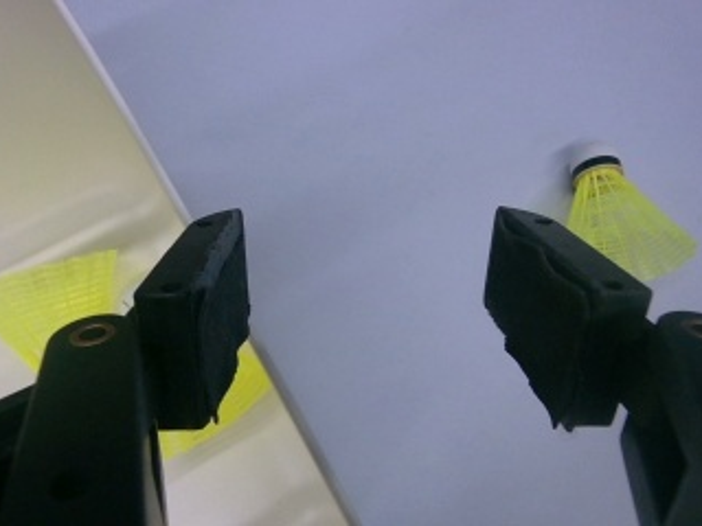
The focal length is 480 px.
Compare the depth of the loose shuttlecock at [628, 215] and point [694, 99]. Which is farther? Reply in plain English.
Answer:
As for the loose shuttlecock at [628, 215] and point [694, 99], the farther away is point [694, 99].
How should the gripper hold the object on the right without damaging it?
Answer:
Gently, by its firm white tip
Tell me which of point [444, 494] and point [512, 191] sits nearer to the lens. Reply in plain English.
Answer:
Depth-wise, of point [444, 494] and point [512, 191], the nearer is point [444, 494].
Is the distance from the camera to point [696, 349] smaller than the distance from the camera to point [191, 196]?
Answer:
Yes.
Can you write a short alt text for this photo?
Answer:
A black gripper hovers over a pale surface, with a yellow shuttlecock on the right and more yellow netting in a white container on the left.
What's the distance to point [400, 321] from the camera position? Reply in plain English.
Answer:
From the look of it, point [400, 321] is 10.4in from the camera.
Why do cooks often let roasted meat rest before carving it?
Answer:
Resting helps the meat keep more of its juices when it is cut.
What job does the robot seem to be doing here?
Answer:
It seems to be gathering shuttlecocks into a white box.
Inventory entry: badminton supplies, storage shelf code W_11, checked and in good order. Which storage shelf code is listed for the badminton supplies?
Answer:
The listed storage shelf code is W_11.
